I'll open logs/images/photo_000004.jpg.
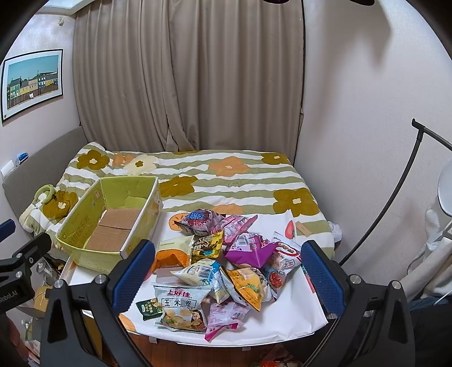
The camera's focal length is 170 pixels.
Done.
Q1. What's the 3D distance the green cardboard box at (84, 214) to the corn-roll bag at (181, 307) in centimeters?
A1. roughly 45.9 centimeters

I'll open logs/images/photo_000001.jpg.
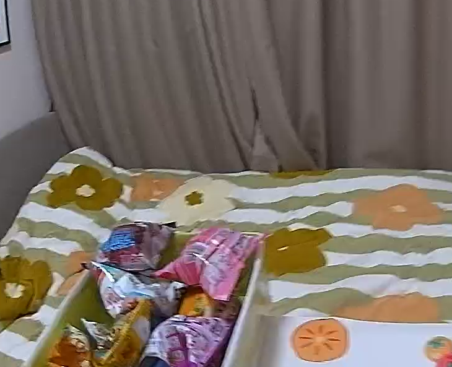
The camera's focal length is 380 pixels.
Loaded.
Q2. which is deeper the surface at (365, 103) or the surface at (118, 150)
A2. the surface at (118, 150)

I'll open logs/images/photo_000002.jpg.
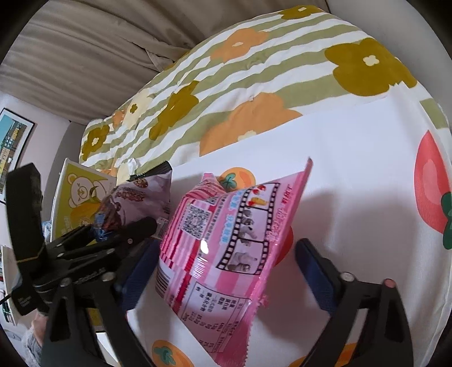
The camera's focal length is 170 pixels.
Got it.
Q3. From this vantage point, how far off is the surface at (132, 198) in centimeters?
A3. roughly 13.7 centimeters

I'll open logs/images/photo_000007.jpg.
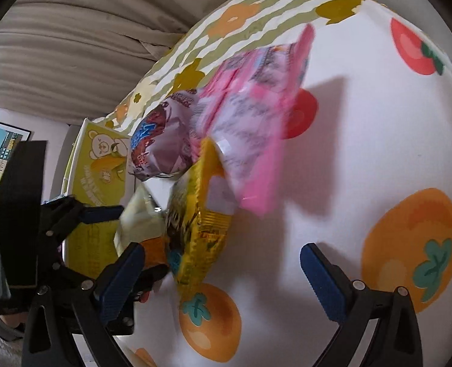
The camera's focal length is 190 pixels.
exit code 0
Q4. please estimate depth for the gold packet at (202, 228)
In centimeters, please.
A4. roughly 10.0 centimeters

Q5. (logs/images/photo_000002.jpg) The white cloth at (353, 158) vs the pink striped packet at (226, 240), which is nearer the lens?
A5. the pink striped packet

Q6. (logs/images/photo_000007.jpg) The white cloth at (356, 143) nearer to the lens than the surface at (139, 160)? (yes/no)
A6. yes

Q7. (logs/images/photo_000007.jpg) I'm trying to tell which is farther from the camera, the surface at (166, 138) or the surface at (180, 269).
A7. the surface at (166, 138)

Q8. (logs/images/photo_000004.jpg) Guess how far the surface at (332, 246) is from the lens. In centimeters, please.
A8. roughly 62.2 centimeters

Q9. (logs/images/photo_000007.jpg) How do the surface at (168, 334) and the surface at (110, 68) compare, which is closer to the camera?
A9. the surface at (168, 334)

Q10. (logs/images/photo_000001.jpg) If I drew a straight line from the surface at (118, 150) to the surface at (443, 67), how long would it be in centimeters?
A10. roughly 142.3 centimeters

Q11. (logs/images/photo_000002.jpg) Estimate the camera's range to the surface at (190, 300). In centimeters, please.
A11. roughly 7.0 centimeters

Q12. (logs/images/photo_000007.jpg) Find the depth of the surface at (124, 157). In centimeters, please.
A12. roughly 28.9 centimeters

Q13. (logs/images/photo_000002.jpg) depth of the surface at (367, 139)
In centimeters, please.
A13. roughly 9.4 centimeters

